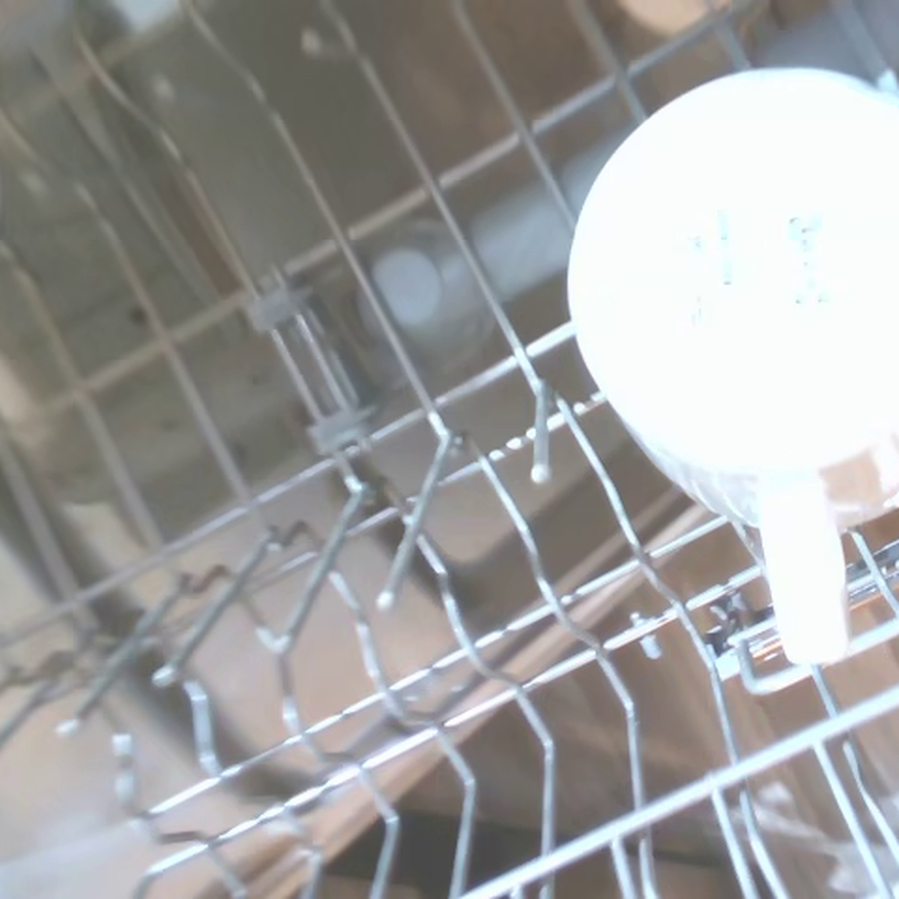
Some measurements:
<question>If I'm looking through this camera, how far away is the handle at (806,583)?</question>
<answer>I'd say 25.8 centimeters.</answer>
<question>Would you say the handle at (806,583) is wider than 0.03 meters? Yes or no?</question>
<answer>No</answer>
